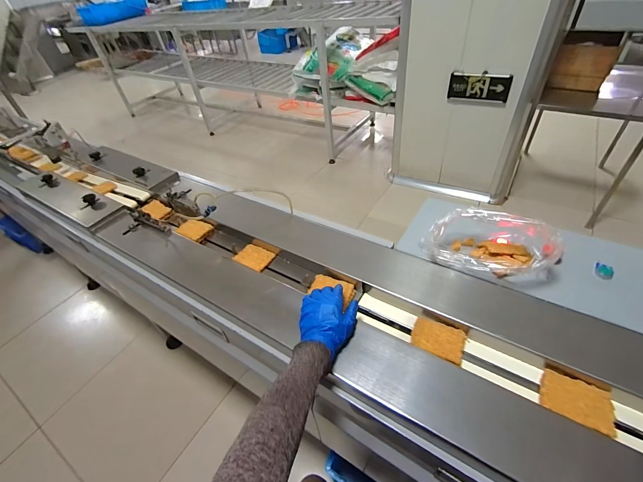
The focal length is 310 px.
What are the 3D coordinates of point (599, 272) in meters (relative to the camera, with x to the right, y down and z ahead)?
(0.599, 0.068, 0.672)

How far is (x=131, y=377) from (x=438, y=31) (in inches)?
90.17

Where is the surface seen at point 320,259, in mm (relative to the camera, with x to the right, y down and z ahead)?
(-3, 50, 849)

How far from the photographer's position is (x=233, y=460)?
32.1 cm

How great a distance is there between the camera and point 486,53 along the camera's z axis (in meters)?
1.598

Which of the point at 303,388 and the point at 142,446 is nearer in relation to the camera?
the point at 303,388

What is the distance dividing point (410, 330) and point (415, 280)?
0.484 feet

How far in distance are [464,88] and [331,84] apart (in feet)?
3.042

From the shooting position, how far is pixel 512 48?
5.037 ft

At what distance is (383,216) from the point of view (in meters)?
2.016

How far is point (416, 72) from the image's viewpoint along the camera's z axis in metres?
1.840

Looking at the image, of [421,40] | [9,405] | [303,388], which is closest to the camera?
[303,388]

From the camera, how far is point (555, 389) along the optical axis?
0.497 meters

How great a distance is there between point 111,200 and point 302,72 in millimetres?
1786

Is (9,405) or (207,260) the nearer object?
(207,260)

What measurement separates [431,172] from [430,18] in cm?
91.2

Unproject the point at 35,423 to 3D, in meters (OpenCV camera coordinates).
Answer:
(-1.199, 0.765, 1.305)

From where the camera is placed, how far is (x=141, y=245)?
85.6cm

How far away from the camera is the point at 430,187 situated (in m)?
2.276

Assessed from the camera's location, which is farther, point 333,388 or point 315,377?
point 333,388

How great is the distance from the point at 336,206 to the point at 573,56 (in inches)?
57.56

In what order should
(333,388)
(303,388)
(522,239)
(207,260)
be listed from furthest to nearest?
(207,260), (522,239), (333,388), (303,388)

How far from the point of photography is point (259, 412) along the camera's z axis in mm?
375
